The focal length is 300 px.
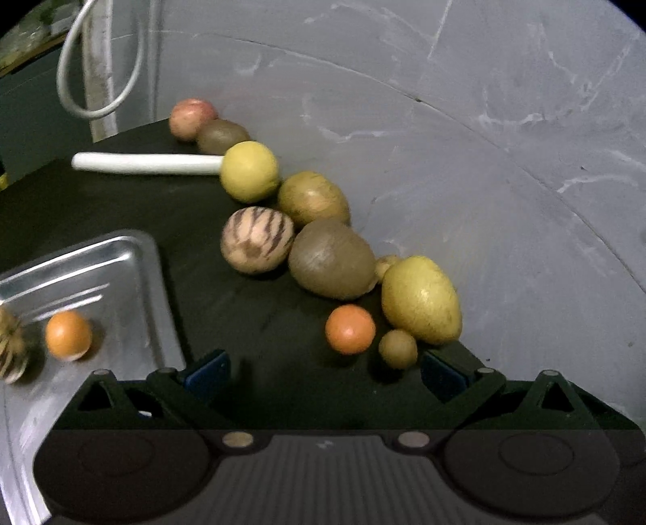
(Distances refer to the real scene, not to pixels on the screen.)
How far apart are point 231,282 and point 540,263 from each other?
220mm

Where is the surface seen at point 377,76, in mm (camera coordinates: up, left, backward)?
(145, -35, -176)

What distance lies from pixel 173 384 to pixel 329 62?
24.1 cm

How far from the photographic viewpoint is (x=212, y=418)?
0.233 ft

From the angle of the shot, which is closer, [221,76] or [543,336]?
[543,336]

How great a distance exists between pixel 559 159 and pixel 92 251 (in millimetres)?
332

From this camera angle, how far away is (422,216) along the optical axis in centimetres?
21.2

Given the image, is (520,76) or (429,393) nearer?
(520,76)

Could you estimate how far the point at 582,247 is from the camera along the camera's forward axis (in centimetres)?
13.2

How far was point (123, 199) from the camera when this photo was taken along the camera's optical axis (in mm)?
246

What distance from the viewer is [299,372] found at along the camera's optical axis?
0.190m

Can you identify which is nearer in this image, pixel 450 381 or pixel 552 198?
pixel 450 381

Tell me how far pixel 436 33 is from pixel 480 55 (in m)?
0.032

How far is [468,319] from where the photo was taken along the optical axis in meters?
0.221

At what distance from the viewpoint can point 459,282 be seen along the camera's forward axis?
21.4 centimetres

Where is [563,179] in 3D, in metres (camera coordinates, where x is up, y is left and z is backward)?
(0.058, -0.134, -0.124)

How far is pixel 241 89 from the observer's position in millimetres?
283

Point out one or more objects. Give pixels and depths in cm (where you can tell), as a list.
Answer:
- small round orange fruit [350,329]: 18.6 cm
- shiny metal tray [121,258]: 20.2 cm
- grey wall [485,161]: 15.7 cm
- small orange ball [68,334]
- black tabletop [121,202]: 24.3 cm
